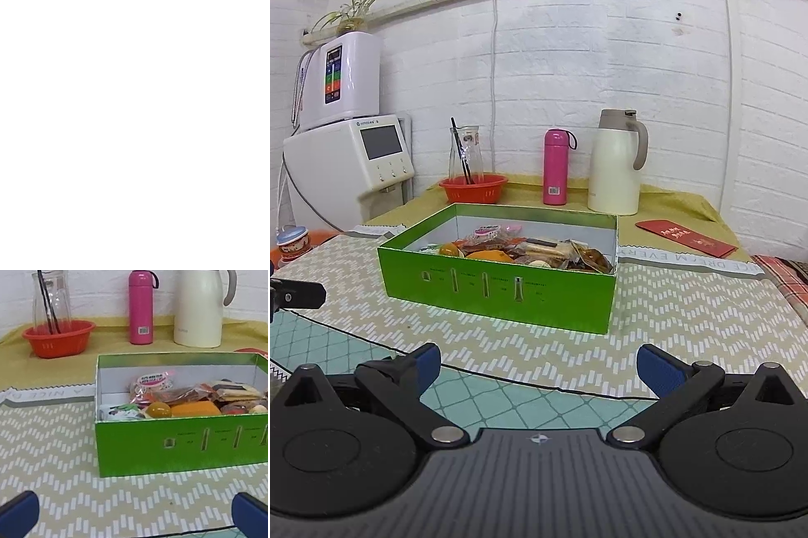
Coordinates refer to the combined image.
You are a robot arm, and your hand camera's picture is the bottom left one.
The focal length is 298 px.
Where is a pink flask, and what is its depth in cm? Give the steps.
Position in the image: (142, 307)
Opposite edges: (128, 306), (153, 307)
Apparent size = sqrt((153 - 128)^2 + (307 - 306)^2) = 25 px
Actual size ≈ 6.4 cm
Distance = focal length * actual size / apparent size = 298 * 6.4 / 25 = 76.3 cm
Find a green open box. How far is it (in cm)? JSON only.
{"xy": [209, 444], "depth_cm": 30.5}
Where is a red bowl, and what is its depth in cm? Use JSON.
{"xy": [60, 339], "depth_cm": 63.3}
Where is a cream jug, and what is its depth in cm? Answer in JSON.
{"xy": [203, 299], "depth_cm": 69.0}
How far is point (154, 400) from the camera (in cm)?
39.1
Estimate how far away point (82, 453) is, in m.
0.352
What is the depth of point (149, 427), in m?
0.285
